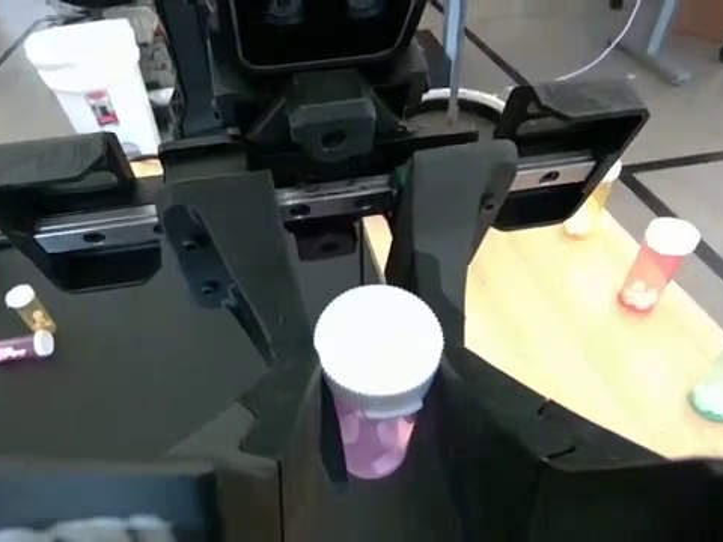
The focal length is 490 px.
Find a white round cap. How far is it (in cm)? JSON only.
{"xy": [377, 339], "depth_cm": 10.2}
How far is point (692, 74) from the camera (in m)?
2.691
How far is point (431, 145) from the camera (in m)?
0.143
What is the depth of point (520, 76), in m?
2.850
